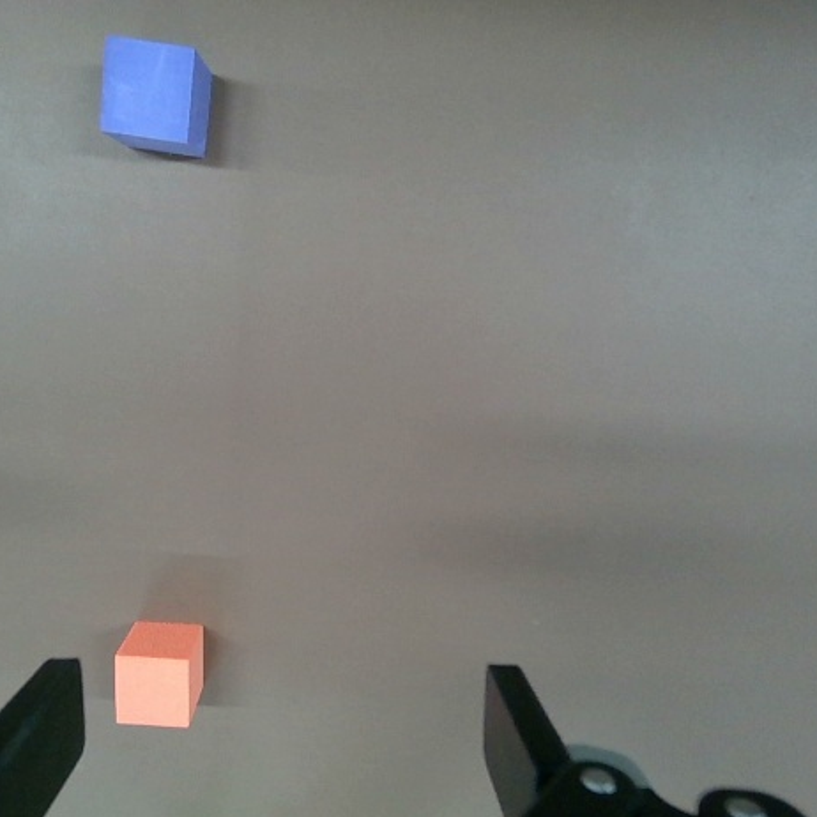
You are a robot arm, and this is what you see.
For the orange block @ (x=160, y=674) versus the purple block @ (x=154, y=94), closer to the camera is the purple block.
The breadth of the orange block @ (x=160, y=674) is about 0.072 meters.
